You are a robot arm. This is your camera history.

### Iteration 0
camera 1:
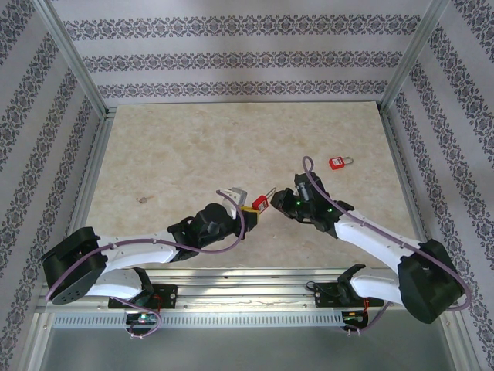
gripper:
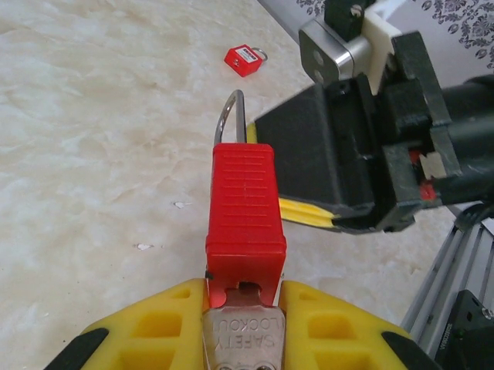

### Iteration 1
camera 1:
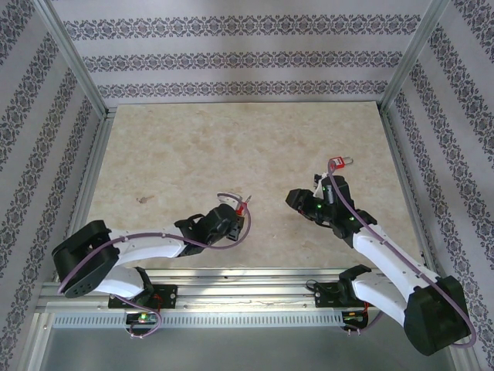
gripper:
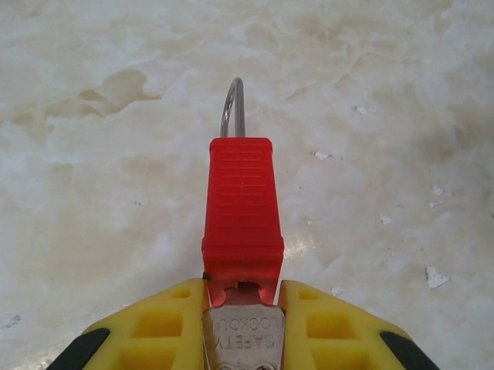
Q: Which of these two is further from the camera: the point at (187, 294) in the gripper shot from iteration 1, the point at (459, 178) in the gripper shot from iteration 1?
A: Between the point at (187, 294) in the gripper shot from iteration 1 and the point at (459, 178) in the gripper shot from iteration 1, the more distant from the lens is the point at (459, 178) in the gripper shot from iteration 1.
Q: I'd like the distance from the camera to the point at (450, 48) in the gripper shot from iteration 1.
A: The depth of the point at (450, 48) in the gripper shot from iteration 1 is 25.2 cm.
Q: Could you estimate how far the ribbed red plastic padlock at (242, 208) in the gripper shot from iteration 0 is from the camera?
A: The distance from the camera to the ribbed red plastic padlock at (242, 208) in the gripper shot from iteration 0 is 8.3 cm.
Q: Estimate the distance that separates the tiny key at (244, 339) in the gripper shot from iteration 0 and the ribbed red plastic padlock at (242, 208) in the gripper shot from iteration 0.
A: Measured point to point, the tiny key at (244, 339) in the gripper shot from iteration 0 and the ribbed red plastic padlock at (242, 208) in the gripper shot from iteration 0 are 3.3 cm apart.
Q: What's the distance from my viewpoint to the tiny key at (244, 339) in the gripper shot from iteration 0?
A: The distance between the camera and the tiny key at (244, 339) in the gripper shot from iteration 0 comes out to 7.2 cm.
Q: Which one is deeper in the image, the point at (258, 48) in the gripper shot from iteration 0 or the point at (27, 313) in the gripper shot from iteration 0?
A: Checking the point at (27, 313) in the gripper shot from iteration 0 against the point at (258, 48) in the gripper shot from iteration 0, the farther from the camera turns out to be the point at (258, 48) in the gripper shot from iteration 0.
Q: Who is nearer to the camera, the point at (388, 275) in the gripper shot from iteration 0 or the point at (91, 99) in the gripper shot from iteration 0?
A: Measured from the camera, the closer of the point at (388, 275) in the gripper shot from iteration 0 and the point at (91, 99) in the gripper shot from iteration 0 is the point at (91, 99) in the gripper shot from iteration 0.
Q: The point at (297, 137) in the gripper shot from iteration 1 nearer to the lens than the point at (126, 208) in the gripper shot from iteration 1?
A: no
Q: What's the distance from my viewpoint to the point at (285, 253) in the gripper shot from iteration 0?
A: The camera is separated from the point at (285, 253) in the gripper shot from iteration 0 by 7.5 cm.
